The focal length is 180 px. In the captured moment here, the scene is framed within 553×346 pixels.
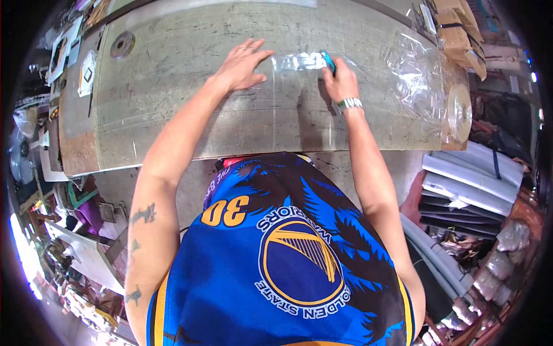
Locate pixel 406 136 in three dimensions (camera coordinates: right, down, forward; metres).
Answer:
(0.503, -0.134, 0.561)

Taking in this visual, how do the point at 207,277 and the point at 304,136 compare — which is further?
the point at 304,136

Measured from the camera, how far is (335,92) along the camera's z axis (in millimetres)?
349

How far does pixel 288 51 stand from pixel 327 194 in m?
0.391

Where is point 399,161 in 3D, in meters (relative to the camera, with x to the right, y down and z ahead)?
(1.239, -0.092, 1.535)

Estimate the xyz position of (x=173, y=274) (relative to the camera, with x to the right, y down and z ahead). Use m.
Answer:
(-0.111, 0.109, 0.137)

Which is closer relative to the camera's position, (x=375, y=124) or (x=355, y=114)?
(x=355, y=114)

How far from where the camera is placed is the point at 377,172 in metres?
0.331

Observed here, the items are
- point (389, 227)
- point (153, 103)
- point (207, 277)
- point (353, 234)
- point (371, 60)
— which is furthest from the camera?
point (371, 60)

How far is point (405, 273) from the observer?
7.59 inches

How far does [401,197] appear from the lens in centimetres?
173.2

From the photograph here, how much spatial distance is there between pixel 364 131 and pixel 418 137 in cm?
48.3

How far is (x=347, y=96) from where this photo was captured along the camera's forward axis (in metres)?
0.339

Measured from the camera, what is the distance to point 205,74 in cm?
38.7

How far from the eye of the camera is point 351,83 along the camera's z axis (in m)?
0.337

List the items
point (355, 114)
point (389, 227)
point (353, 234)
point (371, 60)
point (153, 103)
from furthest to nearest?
point (371, 60)
point (153, 103)
point (355, 114)
point (389, 227)
point (353, 234)

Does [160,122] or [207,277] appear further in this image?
[160,122]

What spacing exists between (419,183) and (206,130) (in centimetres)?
238.9

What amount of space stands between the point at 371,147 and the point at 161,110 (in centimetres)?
53.2

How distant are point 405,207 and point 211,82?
8.050 feet

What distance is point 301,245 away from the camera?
0.589ft

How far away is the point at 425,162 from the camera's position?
5.071 ft

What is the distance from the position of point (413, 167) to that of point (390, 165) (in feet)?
1.390
